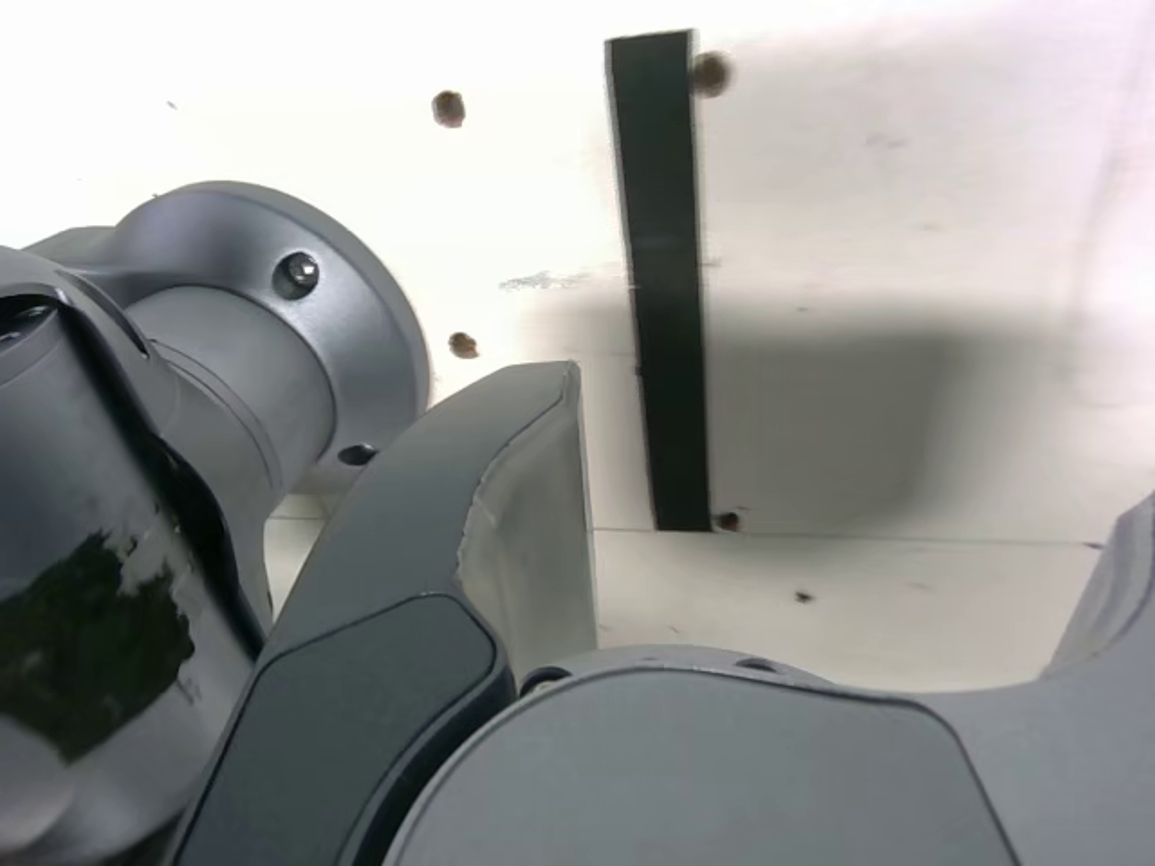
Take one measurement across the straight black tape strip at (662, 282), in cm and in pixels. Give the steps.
Physical span ≈ 1.9 cm
Opposite edges: (629, 284), (701, 280)
Span in the image = sqrt((701 - 629)^2 + (284 - 280)^2) = 72 px
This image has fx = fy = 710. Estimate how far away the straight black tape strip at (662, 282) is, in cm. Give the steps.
Depth = focal length * physical span / span in the image = 710 * 1.9 / 72 = 18.7 cm
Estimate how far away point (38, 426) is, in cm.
12.1
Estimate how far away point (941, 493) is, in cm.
21.4
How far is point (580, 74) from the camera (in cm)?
16.6
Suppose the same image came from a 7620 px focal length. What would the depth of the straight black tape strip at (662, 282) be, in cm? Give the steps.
Depth = focal length * physical span / span in the image = 7620 * 1.9 / 72 = 201.1 cm
